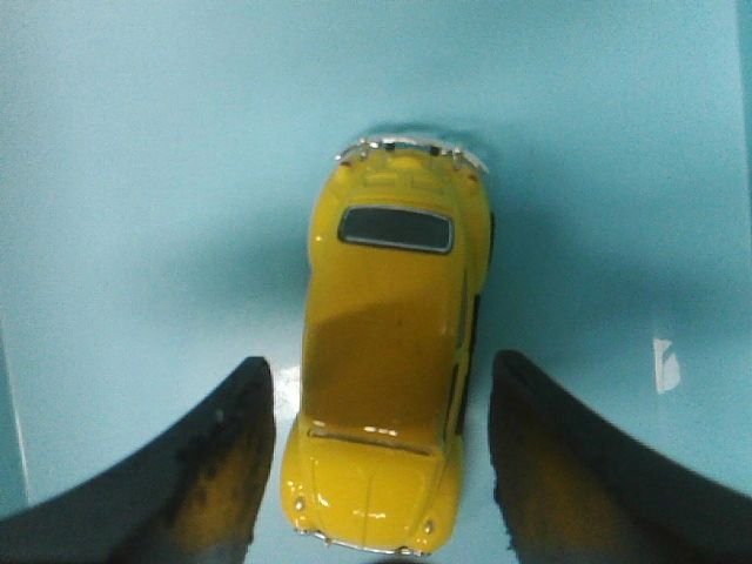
Would you say the end effector should go up or down, in its camera view, to point directly at the blue box located at (141, 178)?
Answer:
up
By how much should the gripper move forward to bring its tips level with the blue box located at (141, 178), in inches? Digits only.
Answer:
2.8
Looking at this frame, how far are the fingertips from the yellow beetle located at (395, 398), in inches? Digits only.
Answer:
0.5
Left/right offset of the blue box located at (141, 178) with respect to the end effector, in inches?
Answer:
2.7 to the left
